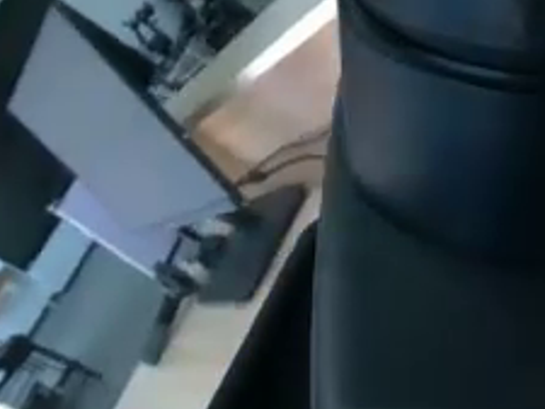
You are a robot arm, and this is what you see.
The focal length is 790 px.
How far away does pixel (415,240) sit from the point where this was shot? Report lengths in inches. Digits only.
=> 2.9
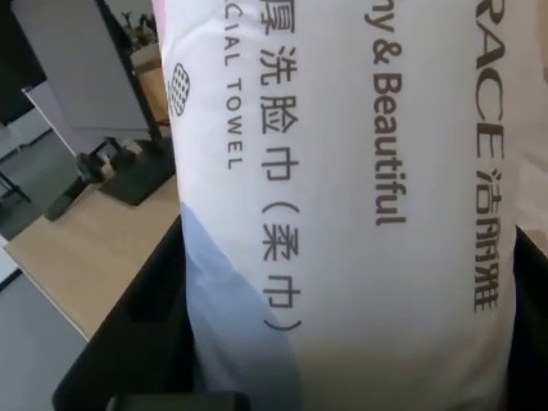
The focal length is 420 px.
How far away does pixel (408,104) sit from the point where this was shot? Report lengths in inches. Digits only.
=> 2.6
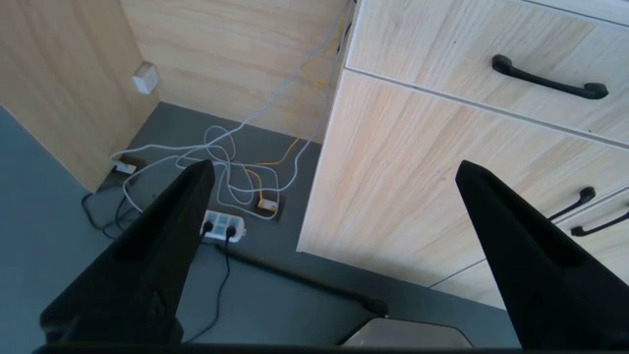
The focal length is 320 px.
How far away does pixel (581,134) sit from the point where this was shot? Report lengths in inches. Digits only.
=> 16.1
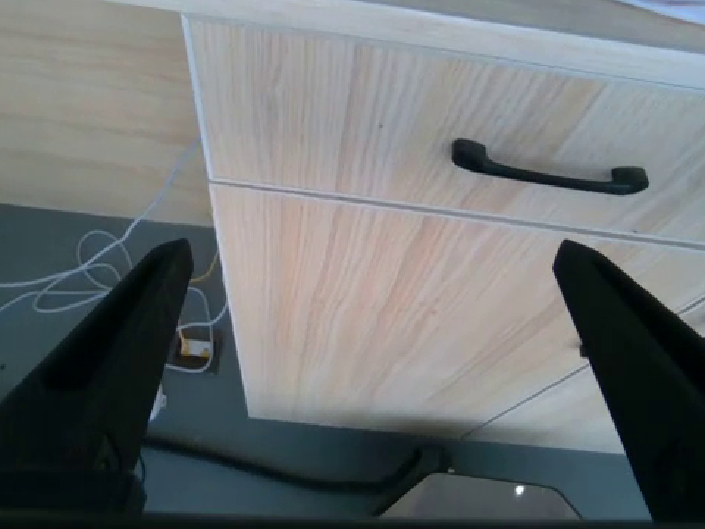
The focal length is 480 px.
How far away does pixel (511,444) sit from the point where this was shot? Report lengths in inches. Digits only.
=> 39.4
